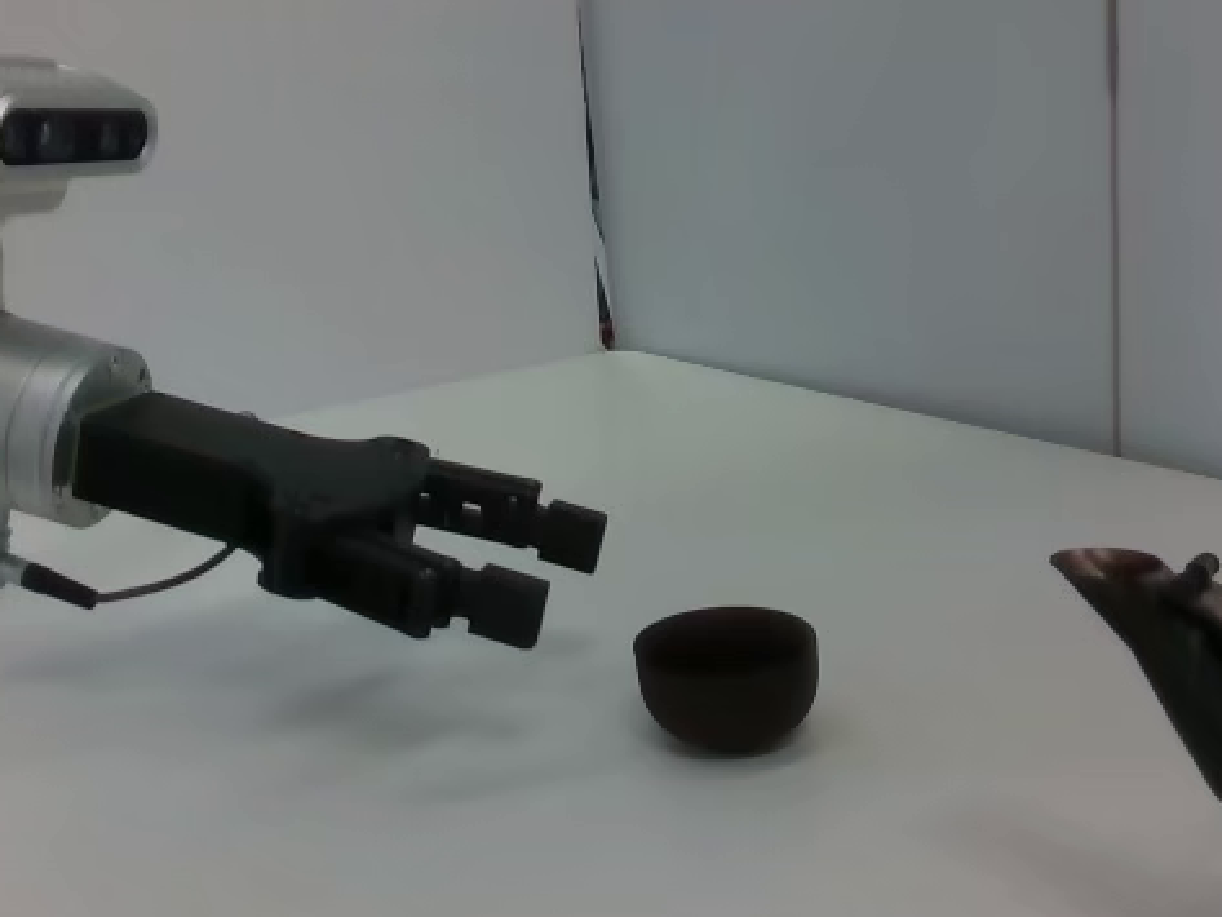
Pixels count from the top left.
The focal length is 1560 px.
Input: will need to grip the teacup near (729, 680), how wide is it
Reply in plain English.
Output: I'd estimate 1.9 inches.
Input: Give me the range from the camera to the teacup near (729, 680). Reply in plain English.
Output: It's roughly 16.5 inches from the lens.
